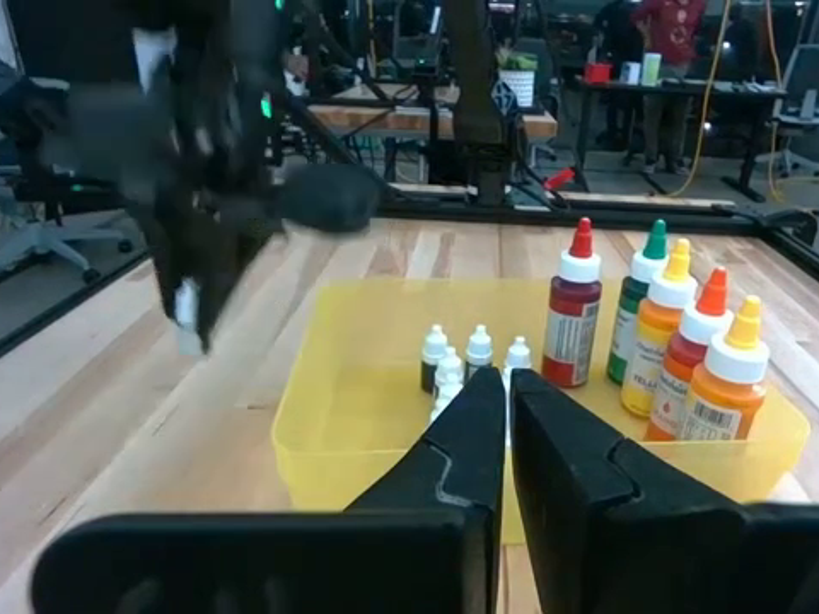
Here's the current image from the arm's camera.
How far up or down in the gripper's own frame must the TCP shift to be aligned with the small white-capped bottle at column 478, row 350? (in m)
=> down by 0.100m
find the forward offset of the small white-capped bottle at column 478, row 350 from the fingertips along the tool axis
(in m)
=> 0.234m
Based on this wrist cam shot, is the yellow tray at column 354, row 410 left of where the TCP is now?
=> yes
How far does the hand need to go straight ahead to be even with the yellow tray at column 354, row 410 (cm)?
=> 22.5cm
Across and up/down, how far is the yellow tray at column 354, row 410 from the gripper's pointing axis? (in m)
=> left by 0.082m; down by 0.140m
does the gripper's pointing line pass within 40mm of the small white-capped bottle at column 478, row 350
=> no
